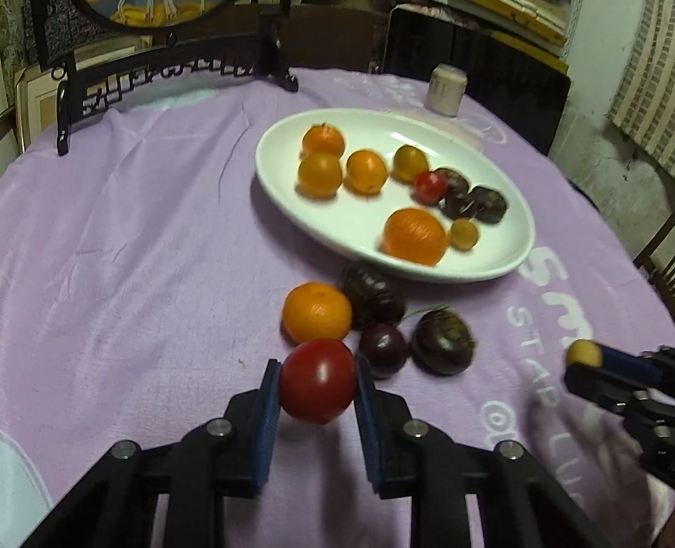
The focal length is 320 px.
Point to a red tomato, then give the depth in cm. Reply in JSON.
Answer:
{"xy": [317, 380], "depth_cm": 10.3}

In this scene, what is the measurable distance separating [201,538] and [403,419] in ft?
0.20

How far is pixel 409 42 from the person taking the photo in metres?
2.27

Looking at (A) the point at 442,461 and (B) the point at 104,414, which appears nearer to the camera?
(A) the point at 442,461

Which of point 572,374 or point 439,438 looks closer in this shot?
point 439,438

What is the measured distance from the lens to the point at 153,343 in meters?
0.15

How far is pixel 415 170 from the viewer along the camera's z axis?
280mm

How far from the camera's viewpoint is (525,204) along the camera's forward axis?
270 mm

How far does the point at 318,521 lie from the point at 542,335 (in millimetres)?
204

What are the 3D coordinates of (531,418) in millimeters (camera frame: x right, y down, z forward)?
(127, 91, 164)

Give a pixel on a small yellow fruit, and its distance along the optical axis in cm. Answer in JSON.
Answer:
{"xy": [582, 352], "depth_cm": 13.3}

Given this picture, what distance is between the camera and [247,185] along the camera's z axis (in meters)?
0.26

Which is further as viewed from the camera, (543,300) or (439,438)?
(543,300)

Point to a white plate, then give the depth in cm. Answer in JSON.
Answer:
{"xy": [478, 171], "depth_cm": 32.1}

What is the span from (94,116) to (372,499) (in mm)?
569

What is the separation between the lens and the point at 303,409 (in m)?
0.10

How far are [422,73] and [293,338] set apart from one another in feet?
9.39

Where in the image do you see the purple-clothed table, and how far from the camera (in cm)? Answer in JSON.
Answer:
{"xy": [107, 267], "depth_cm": 18.1}

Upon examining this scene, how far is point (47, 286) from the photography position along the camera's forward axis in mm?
160

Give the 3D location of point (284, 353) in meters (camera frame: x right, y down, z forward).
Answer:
(-0.029, 0.044, 0.170)

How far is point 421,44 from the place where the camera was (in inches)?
84.89
